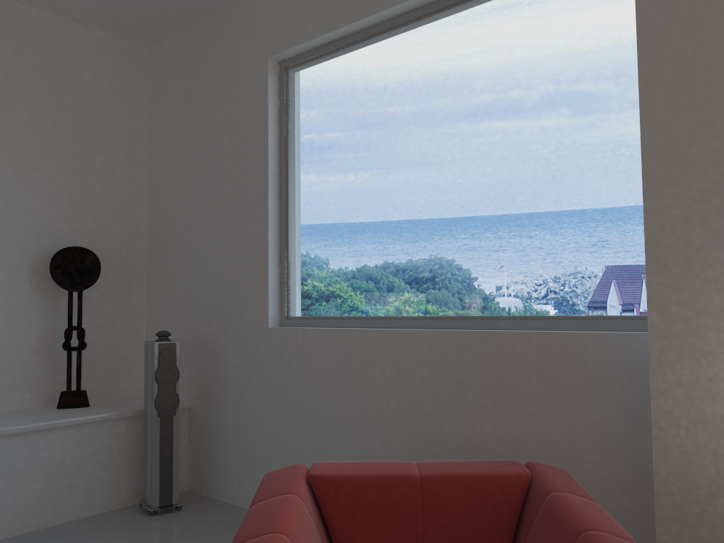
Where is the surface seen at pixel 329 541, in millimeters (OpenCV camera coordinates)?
(-109, 919, 2132)

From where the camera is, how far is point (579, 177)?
115 inches

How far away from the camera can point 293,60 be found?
4186 millimetres

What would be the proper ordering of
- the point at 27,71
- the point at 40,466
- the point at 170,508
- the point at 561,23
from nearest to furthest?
the point at 561,23 < the point at 40,466 < the point at 170,508 < the point at 27,71

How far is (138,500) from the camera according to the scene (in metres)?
4.30

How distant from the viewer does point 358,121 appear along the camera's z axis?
3823 mm

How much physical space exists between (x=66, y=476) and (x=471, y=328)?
2718mm

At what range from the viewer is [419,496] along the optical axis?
2146mm

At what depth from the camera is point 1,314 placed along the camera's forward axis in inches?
167

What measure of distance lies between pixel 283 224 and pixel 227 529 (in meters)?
1.93

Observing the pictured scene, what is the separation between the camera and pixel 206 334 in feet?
14.8

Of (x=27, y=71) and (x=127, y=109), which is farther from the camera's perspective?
(x=127, y=109)

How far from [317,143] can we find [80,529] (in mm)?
2790

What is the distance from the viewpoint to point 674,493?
230cm

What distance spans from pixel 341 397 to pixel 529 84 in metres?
1.99

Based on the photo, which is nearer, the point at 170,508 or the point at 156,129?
the point at 170,508

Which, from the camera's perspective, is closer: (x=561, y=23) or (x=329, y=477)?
(x=329, y=477)

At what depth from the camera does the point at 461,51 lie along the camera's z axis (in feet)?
11.0

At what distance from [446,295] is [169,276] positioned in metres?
2.46

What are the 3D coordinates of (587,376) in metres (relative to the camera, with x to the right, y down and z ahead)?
(0.98, 0.46, 2.72)

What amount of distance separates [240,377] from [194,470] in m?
0.88

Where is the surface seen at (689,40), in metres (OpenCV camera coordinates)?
(1.22, -0.86, 2.33)

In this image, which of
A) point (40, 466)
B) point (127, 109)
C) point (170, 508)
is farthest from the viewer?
point (127, 109)
